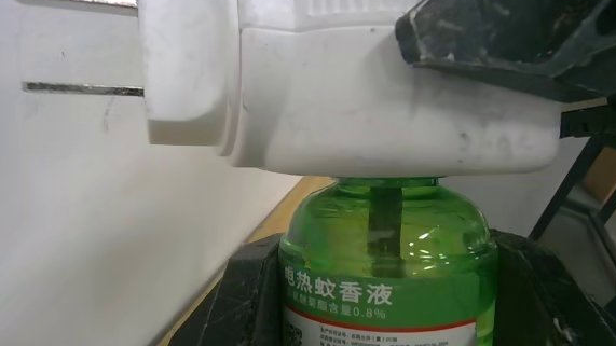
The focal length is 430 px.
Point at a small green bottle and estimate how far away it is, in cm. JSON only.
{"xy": [425, 340], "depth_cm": 7.0}
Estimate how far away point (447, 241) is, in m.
0.073
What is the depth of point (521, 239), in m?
0.084
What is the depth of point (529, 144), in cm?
6.7
